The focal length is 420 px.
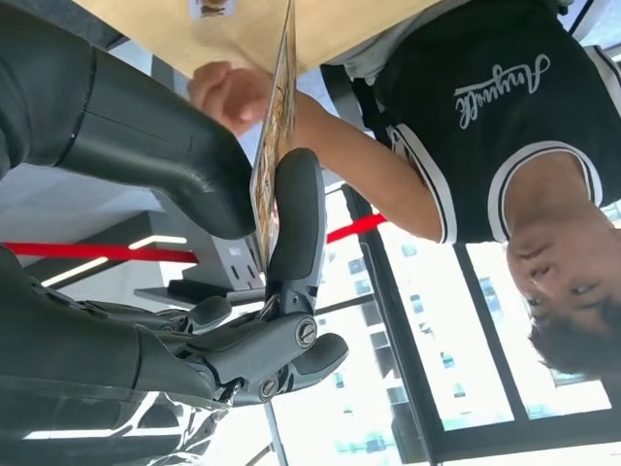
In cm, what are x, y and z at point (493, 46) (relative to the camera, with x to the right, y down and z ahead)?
(33.7, -34.7, 80.8)

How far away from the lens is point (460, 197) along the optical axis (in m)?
0.82

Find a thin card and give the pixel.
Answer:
(277, 126)

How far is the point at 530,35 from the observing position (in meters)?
0.80

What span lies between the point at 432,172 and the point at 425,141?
70 millimetres

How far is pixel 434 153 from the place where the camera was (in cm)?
83.5

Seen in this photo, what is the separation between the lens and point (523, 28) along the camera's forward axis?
0.80 metres

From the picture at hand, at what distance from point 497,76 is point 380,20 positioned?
315mm

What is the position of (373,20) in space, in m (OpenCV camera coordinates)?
(0.086, -0.298, 0.599)

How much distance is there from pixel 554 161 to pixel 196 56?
2.023 ft

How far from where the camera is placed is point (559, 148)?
0.76 m

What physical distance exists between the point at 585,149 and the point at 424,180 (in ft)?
0.88

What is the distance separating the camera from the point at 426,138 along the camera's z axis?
0.85 metres

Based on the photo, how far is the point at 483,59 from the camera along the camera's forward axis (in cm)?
81.0

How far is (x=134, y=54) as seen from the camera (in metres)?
1.51
